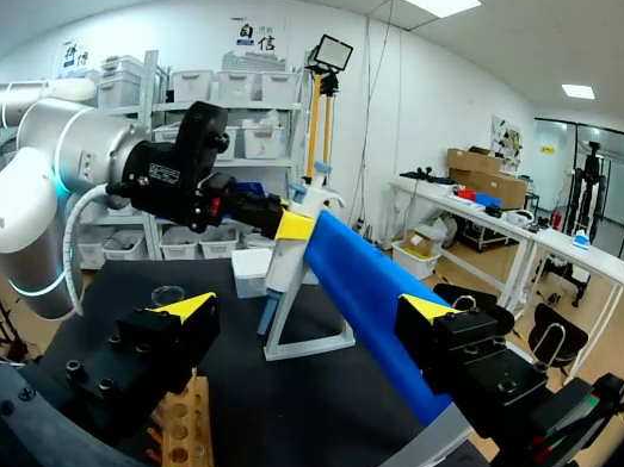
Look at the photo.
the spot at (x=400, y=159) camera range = 2.67m.
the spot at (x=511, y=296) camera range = 1.30m.
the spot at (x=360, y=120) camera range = 2.36m.
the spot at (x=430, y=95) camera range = 2.52m.
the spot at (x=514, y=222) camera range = 1.24m.
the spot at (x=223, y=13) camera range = 1.57m.
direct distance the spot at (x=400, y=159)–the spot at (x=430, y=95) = 0.95m.
